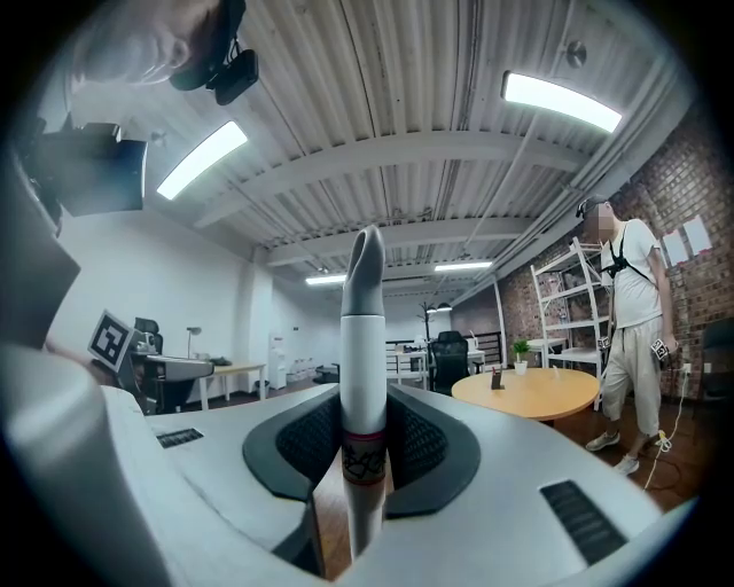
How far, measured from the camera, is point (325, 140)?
178.7 centimetres

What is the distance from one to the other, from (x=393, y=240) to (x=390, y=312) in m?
4.725

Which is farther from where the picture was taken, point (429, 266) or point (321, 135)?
point (429, 266)

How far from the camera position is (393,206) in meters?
3.116

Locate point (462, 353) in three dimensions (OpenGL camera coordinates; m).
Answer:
(1.636, -1.046, -2.642)

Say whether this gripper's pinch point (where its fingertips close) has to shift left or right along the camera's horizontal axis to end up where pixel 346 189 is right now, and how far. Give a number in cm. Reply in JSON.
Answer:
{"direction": "left", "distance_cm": 31.6}

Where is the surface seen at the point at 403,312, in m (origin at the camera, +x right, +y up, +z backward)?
(1.660, -0.916, -7.688)

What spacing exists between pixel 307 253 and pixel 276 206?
1380 millimetres

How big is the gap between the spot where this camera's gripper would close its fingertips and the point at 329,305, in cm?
864.7

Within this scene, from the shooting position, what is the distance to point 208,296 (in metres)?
3.012

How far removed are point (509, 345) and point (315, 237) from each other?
6724 millimetres

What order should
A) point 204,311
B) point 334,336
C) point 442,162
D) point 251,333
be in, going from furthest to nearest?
1. point 334,336
2. point 251,333
3. point 204,311
4. point 442,162

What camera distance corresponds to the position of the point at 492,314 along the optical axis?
18.649ft

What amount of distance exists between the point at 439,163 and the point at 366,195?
4.292 ft

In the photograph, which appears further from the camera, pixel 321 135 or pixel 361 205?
pixel 361 205

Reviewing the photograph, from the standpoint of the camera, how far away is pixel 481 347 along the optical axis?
223.45 inches

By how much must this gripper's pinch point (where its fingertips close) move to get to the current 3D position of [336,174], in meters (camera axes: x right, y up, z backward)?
(-0.372, 1.558, -1.863)

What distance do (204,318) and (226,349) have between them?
0.920m

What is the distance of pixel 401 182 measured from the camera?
8.333 feet

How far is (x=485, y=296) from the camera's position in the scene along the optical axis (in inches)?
241.53

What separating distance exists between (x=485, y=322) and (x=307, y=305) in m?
7.245

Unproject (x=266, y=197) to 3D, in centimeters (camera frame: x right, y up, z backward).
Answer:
(-148.2, 140.7, -220.2)

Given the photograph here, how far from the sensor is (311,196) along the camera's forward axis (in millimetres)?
2771

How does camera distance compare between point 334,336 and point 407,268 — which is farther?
point 334,336

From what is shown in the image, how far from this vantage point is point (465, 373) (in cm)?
253.2

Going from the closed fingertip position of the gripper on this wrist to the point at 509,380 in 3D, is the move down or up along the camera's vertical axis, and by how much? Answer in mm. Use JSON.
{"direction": "down", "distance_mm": 774}

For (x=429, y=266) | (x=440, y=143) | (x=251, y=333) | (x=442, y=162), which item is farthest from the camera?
(x=429, y=266)
